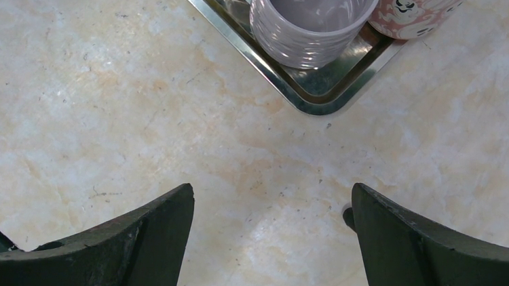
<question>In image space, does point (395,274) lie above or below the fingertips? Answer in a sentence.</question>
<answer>Point (395,274) appears below the fingertips in the photo.</answer>
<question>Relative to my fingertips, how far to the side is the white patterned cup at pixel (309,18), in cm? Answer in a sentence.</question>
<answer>The lateral shift required before the jaws line up with the white patterned cup at pixel (309,18) is 3.2 cm right.</answer>
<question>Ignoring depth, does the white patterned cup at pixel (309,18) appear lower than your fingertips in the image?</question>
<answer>No.</answer>
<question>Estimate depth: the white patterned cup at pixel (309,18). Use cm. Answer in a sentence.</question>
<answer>From the viewpoint of this photo, the white patterned cup at pixel (309,18) is 28.4 cm away.</answer>
